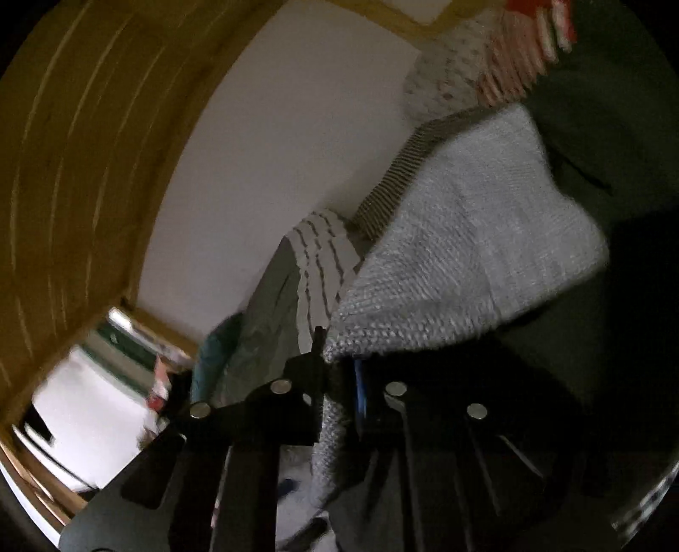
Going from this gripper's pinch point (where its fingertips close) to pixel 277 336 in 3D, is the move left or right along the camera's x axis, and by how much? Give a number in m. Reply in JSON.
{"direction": "left", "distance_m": 0.173}

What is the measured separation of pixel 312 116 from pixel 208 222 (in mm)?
663

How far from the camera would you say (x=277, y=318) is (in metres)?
0.777

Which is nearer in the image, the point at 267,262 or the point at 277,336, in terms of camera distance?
the point at 277,336

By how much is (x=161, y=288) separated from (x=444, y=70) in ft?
5.263

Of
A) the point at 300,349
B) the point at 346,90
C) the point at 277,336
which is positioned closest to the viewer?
the point at 300,349

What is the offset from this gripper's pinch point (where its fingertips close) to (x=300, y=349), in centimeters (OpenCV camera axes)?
(-8.4, 12.0, 40.5)

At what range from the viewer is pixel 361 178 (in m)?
1.066

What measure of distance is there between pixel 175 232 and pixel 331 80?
1007 mm

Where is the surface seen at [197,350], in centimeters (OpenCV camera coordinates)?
(-84.1, 44.3, 133.6)

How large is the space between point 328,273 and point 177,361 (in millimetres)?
1357

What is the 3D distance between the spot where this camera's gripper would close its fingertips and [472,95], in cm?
73.6

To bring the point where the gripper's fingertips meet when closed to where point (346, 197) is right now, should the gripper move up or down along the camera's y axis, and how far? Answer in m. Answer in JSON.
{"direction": "up", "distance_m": 0.373}

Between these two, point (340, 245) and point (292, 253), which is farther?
point (292, 253)

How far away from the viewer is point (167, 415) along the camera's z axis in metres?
0.986

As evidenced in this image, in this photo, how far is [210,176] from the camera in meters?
1.004

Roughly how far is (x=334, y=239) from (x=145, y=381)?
2167 millimetres

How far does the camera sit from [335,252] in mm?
688

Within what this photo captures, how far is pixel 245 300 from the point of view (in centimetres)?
126.0

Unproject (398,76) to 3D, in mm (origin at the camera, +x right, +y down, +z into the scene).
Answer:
(262, -873, 880)

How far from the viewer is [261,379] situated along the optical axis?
24.50 inches

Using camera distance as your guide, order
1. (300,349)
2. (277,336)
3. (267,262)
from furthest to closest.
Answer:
(267,262) > (277,336) > (300,349)

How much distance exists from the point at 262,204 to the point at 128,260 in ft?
2.480

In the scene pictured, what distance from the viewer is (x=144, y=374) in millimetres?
1629

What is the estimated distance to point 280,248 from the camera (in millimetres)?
1158

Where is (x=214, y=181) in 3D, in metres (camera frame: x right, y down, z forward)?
(-0.554, -0.417, 1.016)

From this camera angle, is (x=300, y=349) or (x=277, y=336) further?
(x=277, y=336)
